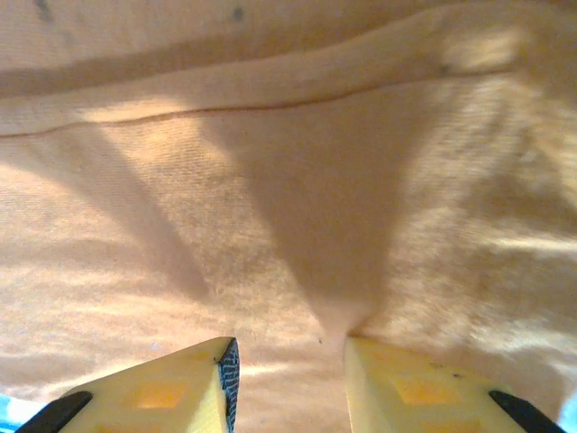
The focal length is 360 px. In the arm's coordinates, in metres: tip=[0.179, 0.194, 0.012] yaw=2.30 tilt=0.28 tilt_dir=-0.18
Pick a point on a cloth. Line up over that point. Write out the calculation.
Cloth: at (287, 176)
Going straight down, the gripper lands at: (295, 337)
Gap right in the image ≈ -0.002 m
Gap up in the image ≈ 0.049 m
Image right, in the arm's axes = (cos(yaw), sin(yaw)) = (cos(2.30), sin(2.30)) = (-0.666, 0.746)
Image up, in the arm's axes = (-sin(yaw), cos(yaw)) = (-0.746, -0.666)
Move = gap right * image right + gap up * image up = -0.002 * (-0.666, 0.746) + 0.049 * (-0.746, -0.666) = (-0.035, -0.034) m
Goal = tip + move = (0.179, 0.194) + (-0.035, -0.034) = (0.144, 0.160) m
Distance to move = sqrt((-0.035)^2 + (-0.034)^2) = 0.049 m
Lined up before moving (within 0.02 m)? 0.049 >= 0.02, so no
